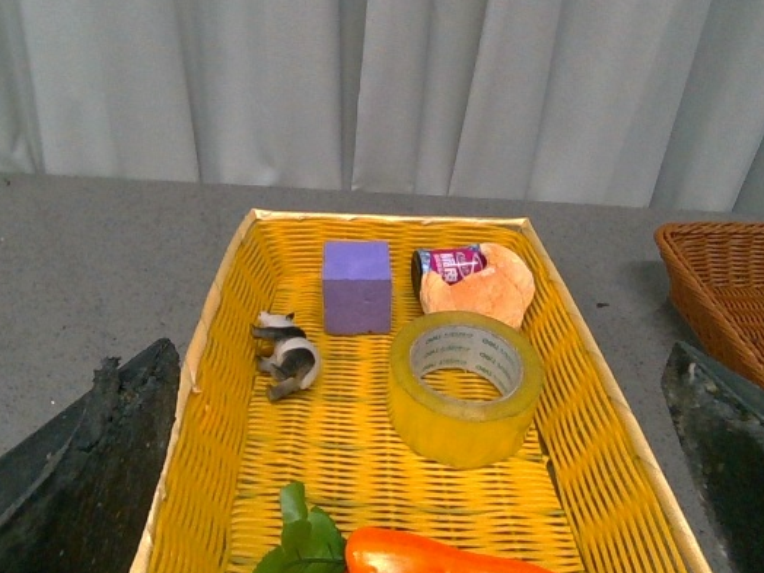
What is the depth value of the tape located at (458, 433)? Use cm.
approx. 37.9 centimetres
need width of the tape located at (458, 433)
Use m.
approx. 0.100 metres
